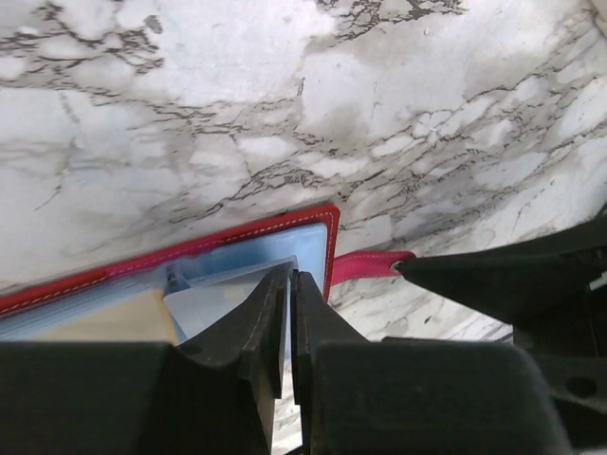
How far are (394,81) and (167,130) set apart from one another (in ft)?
0.308

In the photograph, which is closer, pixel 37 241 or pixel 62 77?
pixel 62 77

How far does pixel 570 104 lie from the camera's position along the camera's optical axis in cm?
24.1

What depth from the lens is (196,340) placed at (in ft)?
0.254

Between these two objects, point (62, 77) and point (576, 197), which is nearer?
point (62, 77)

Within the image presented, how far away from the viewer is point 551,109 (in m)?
0.233

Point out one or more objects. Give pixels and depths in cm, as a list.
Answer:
- card holder (327, 232): 18.7 cm
- tan-gold card (123, 320): 14.7 cm
- pale blue card (228, 296): 15.8 cm

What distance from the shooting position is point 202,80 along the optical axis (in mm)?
116

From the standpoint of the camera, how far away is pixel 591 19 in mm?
199

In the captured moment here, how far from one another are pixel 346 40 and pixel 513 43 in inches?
3.94

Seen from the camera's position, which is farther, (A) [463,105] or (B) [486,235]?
(B) [486,235]

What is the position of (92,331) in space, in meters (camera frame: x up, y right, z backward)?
(-0.038, -0.083, -0.142)

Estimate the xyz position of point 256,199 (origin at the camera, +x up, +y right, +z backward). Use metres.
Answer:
(0.014, -0.021, -0.154)

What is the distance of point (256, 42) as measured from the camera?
11.7 cm

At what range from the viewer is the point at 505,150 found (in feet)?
0.767

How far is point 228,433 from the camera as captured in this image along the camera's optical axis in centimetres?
5.6

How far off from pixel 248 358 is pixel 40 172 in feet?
0.294

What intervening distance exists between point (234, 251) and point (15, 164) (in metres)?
0.081
